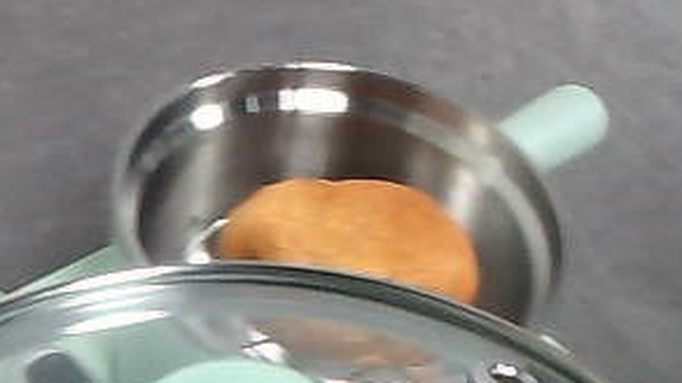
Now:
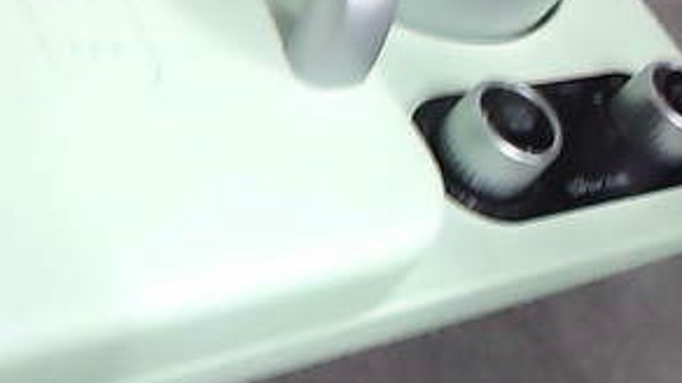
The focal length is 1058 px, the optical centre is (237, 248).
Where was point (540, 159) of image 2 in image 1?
out of view
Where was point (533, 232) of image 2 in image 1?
out of view
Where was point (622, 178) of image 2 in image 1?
out of view
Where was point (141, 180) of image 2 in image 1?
out of view
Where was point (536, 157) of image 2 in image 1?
out of view
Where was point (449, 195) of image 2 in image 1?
out of view
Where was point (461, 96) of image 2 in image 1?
out of view
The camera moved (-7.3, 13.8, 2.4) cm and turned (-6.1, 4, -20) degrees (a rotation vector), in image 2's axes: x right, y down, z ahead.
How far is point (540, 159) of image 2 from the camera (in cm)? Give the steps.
In image 1: out of view, so can't triangulate
Estimated depth ≈ 31.5 cm
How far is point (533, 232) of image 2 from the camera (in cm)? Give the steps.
In image 1: out of view, so can't triangulate
Estimated depth ≈ 32.5 cm
